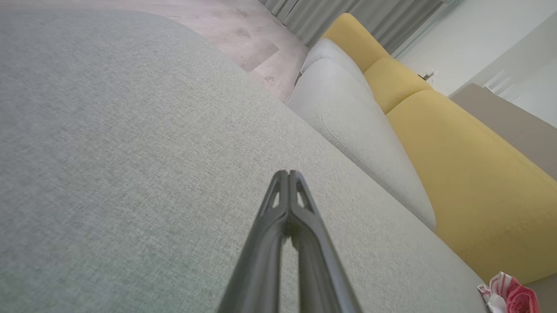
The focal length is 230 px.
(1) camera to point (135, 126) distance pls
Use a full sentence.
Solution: The camera sees point (135, 126) at a depth of 17.3 centimeters.
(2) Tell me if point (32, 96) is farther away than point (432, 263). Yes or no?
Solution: No.
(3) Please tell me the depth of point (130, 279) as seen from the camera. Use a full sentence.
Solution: Relative to the camera, point (130, 279) sits at a depth of 11.6 centimeters.
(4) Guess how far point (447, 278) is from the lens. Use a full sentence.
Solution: From the lens, point (447, 278) is about 34.3 centimeters away.
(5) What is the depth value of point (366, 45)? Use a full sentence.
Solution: The z-distance from the camera to point (366, 45) is 242.2 centimeters.
